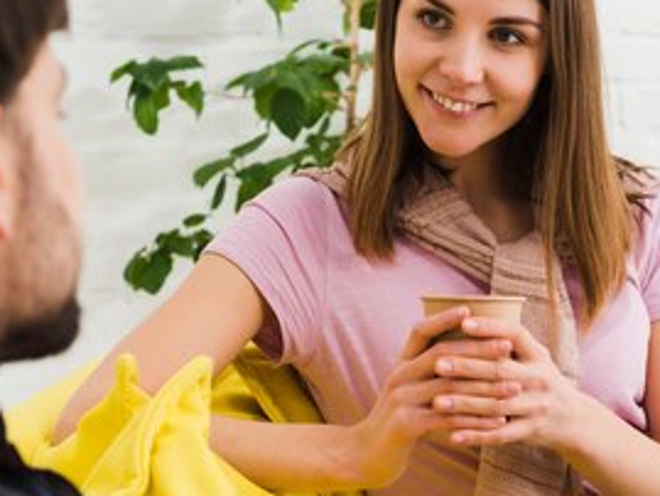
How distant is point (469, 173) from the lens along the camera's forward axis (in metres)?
2.09

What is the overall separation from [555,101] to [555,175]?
0.09m

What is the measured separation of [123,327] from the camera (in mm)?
3369

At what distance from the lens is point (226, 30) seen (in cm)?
333

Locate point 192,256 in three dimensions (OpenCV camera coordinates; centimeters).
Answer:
(-24, 2, 299)

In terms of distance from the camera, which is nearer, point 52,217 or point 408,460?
point 52,217

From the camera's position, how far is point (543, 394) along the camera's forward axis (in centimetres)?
171

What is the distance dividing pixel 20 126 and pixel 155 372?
0.97 m

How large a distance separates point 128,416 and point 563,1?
0.70m

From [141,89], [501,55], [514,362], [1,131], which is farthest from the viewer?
[141,89]

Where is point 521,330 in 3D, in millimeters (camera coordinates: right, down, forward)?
(191, 82, 1671)

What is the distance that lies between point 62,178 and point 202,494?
0.79 m

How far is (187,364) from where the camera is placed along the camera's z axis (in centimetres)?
180

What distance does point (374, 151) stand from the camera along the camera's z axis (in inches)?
81.1

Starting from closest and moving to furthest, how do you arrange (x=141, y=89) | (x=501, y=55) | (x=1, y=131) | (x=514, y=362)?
(x=1, y=131), (x=514, y=362), (x=501, y=55), (x=141, y=89)

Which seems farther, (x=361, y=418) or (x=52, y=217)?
(x=361, y=418)

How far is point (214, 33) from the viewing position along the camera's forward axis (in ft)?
10.9

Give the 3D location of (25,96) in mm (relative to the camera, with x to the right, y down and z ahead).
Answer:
(-169, -84, 960)

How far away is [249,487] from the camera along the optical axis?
6.21 feet

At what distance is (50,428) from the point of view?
1.99 meters

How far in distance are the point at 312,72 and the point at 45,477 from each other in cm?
189

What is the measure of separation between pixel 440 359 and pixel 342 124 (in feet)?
5.92

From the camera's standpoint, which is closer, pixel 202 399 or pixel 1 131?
pixel 1 131
